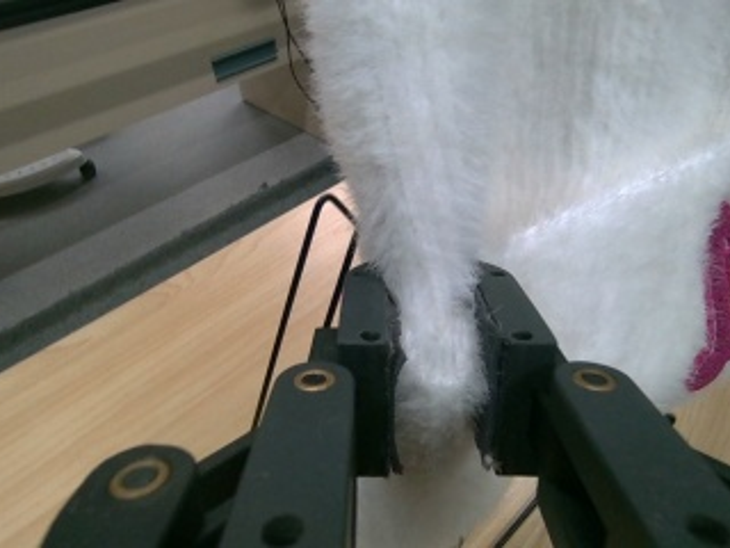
Depth to the white beanie at 562,147, please. In meters, please. Just the number.
Answer: 0.106
Camera distance of the wooden table at 119,400, in meters? Just the number.
Answer: 0.360
From the camera, how far is the point at 601,250, in meters? Just the number.
Answer: 0.124
Hey, which is nearer the camera, the point at 411,215 or the point at 33,272?
Answer: point at 411,215
Tell me the distance between the camera and the point at 596,421. In meters, please. Just the number.
Answer: 0.059
Estimate the real-world distance between the wooden table at 119,400 and the white beanie at 562,147. In meters, please. Just the number.
Answer: 0.356
